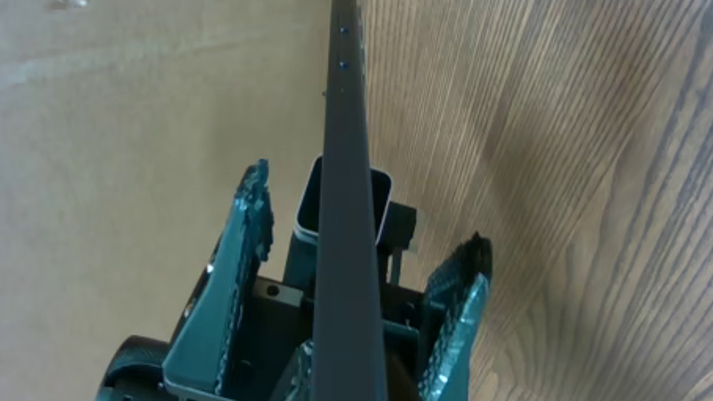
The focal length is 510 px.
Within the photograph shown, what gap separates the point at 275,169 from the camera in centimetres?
51.4

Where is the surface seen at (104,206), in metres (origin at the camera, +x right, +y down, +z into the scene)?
(-0.199, 0.005, 0.404)

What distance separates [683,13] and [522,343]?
299 millimetres

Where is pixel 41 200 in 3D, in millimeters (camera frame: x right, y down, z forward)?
(-224, 0, 364)

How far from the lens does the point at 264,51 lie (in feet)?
1.367

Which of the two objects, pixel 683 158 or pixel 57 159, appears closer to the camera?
pixel 683 158

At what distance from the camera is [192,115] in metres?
0.409

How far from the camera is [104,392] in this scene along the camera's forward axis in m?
0.249

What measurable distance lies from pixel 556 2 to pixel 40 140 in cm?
34.8

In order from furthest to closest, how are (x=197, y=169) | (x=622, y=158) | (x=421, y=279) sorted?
(x=421, y=279)
(x=197, y=169)
(x=622, y=158)

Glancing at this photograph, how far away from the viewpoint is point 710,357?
331 millimetres

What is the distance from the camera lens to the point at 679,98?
28.6 cm

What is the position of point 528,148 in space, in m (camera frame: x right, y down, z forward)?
(0.127, -0.038, 0.374)

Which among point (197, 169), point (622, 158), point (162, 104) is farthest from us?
point (197, 169)

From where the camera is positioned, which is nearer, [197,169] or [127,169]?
[127,169]

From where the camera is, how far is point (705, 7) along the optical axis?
0.259 metres

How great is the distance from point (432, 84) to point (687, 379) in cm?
28.4

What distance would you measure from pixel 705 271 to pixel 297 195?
0.383 meters

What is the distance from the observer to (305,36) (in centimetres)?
43.6

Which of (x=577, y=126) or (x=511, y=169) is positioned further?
(x=511, y=169)

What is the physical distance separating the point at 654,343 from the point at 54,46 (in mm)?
444

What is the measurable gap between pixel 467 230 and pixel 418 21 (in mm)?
183

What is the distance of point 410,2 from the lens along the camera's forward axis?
0.400 meters
